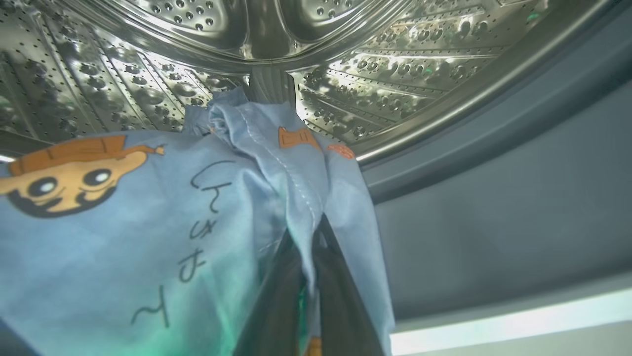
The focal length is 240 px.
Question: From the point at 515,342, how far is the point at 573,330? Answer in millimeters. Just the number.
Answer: 33

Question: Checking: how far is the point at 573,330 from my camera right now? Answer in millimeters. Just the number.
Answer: 131

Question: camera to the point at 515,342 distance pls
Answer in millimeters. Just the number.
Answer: 147

